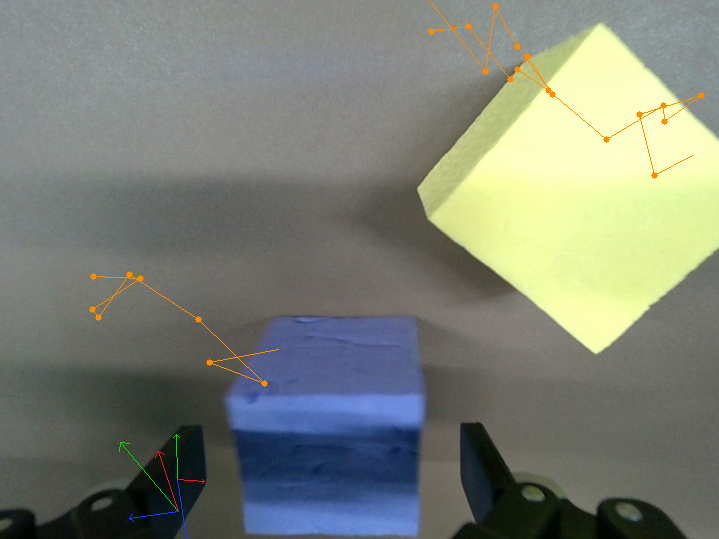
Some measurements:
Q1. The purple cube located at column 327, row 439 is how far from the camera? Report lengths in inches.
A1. 5.1

